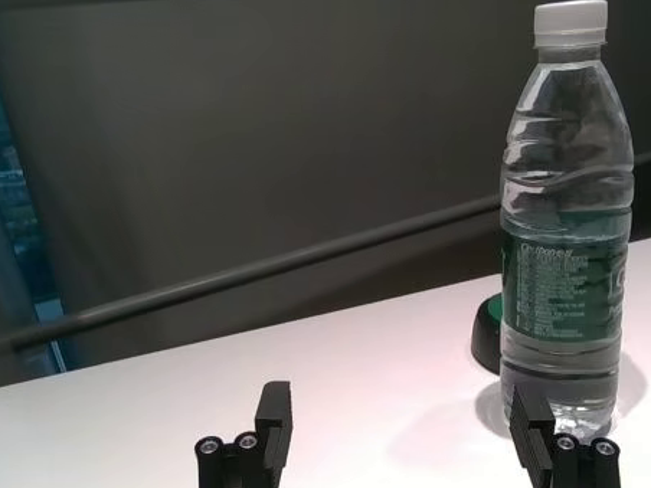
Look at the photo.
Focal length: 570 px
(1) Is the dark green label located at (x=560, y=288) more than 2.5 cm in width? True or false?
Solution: true
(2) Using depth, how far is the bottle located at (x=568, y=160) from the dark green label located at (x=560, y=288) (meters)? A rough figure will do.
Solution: 0.06 m
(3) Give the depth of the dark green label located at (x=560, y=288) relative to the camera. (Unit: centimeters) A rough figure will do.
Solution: 25 cm
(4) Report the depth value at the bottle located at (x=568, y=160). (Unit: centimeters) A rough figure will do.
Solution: 23 cm
